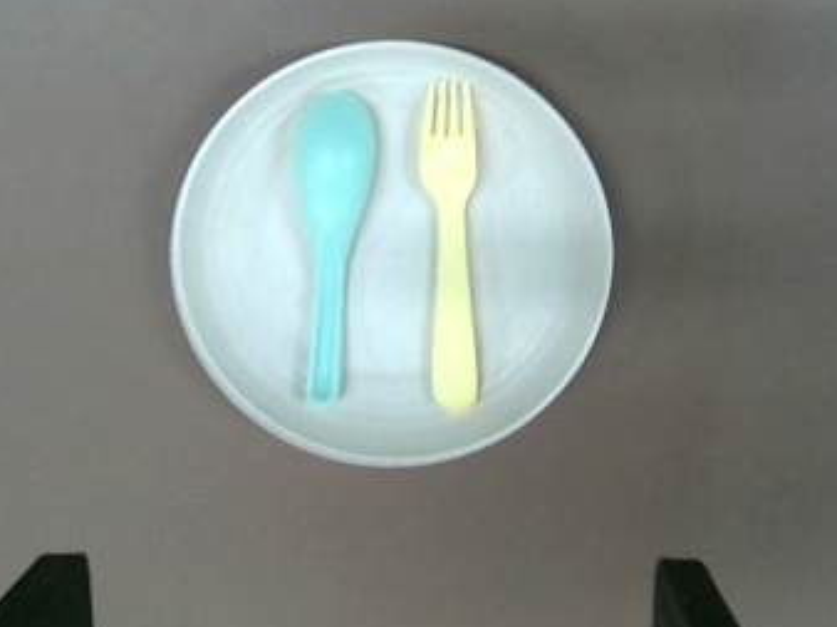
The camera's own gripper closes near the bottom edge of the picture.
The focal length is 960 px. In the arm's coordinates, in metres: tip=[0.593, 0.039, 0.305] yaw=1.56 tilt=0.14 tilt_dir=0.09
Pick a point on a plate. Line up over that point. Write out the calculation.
Plate: pixel (531, 236)
Where the gripper would land: (401, 246)
Offset right in the image: about 0.061 m
Offset up in the image: about 0.004 m
Image right, in the arm's axes = (cos(yaw), sin(yaw)) = (cos(1.56), sin(1.56)) = (0.011, 1.000)
Image up, in the arm's axes = (-sin(yaw), cos(yaw)) = (-1.000, 0.011)
Move = offset right * image right + offset up * image up = 0.061 * (0.011, 1.000) + 0.004 * (-1.000, 0.011) = (-0.003, 0.061) m
Goal = tip + move = (0.593, 0.039) + (-0.003, 0.061) = (0.590, 0.100) m
Length of the move = sqrt((-0.003)^2 + 0.061^2) = 0.061 m
Lined up already (within 0.02 m)? 0.061 >= 0.02, so no
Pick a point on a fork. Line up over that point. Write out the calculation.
Fork: pixel (446, 241)
Where the gripper would land: (401, 246)
Offset right in the image: about 0.021 m
Offset up in the image: about 0.003 m
Image right, in the arm's axes = (cos(yaw), sin(yaw)) = (cos(1.56), sin(1.56)) = (0.011, 1.000)
Image up, in the arm's axes = (-sin(yaw), cos(yaw)) = (-1.000, 0.011)
Move = offset right * image right + offset up * image up = 0.021 * (0.011, 1.000) + 0.003 * (-1.000, 0.011) = (-0.003, 0.021) m
Goal = tip + move = (0.593, 0.039) + (-0.003, 0.021) = (0.590, 0.060) m
Length of the move = sqrt((-0.003)^2 + 0.021^2) = 0.021 m
Lined up already (within 0.02 m)? 0.021 >= 0.02, so no
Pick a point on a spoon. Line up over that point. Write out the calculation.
Spoon: pixel (330, 226)
Where the gripper would land: (401, 246)
Offset right in the image: about -0.031 m
Offset up in the image: about 0.014 m
Image right, in the arm's axes = (cos(yaw), sin(yaw)) = (cos(1.56), sin(1.56)) = (0.011, 1.000)
Image up, in the arm's axes = (-sin(yaw), cos(yaw)) = (-1.000, 0.011)
Move = offset right * image right + offset up * image up = -0.031 * (0.011, 1.000) + 0.014 * (-1.000, 0.011) = (-0.014, -0.031) m
Goal = tip + move = (0.593, 0.039) + (-0.014, -0.031) = (0.579, 0.008) m
Length of the move = sqrt((-0.014)^2 + (-0.031)^2) = 0.034 m
Lined up already (within 0.02 m)? 0.034 >= 0.02, so no
